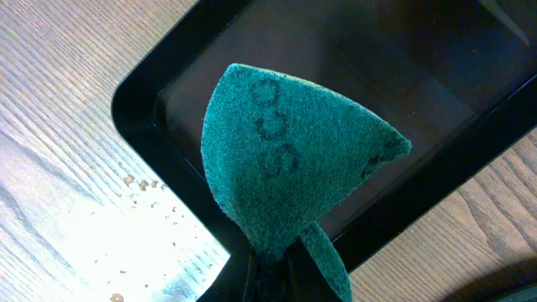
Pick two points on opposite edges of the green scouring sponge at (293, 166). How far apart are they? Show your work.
Physical size ≈ 5.1 cm
Opposite edges: (259, 253), (324, 88)
Size in the image = √((324 - 259)² + (253 - 88)²) = 177 px
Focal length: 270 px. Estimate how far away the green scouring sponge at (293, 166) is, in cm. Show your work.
Distance from the camera = focal length · physical size / size in the image = 270 · 5.1 / 177 = 7.8 cm
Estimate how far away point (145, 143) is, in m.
0.186
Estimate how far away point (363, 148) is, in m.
0.077
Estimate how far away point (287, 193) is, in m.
0.078
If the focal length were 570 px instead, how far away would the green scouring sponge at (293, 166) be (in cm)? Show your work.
Distance from the camera = focal length · physical size / size in the image = 570 · 5.1 / 177 = 16.4 cm
